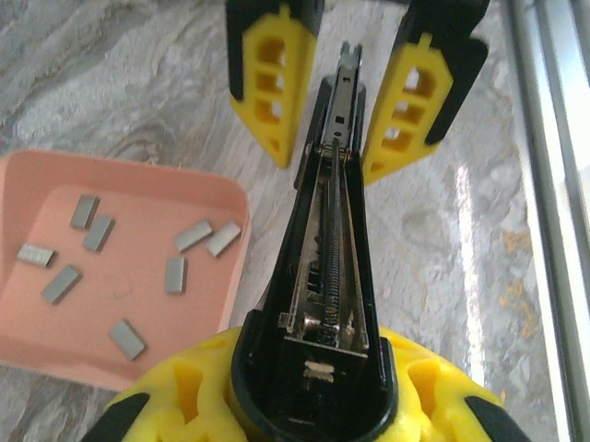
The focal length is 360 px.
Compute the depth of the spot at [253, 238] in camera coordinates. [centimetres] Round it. 26 centimetres.
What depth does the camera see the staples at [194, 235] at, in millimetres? 255 millimetres.
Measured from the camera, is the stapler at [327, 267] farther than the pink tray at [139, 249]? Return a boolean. False
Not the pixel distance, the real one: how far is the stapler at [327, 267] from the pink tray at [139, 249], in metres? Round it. 0.22 metres.
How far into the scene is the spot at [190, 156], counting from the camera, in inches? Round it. 11 inches.
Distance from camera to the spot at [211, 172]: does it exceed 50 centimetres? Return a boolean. False
